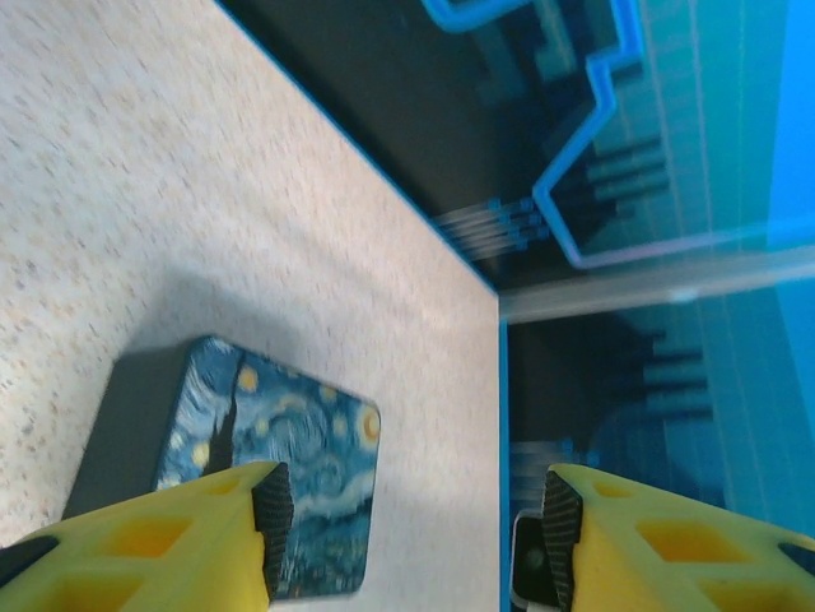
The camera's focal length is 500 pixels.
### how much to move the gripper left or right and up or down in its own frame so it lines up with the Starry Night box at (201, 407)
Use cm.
It's 10.7 cm left and 8.5 cm down in the gripper's frame.

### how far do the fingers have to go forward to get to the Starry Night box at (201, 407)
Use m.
Approximately 0.128 m.

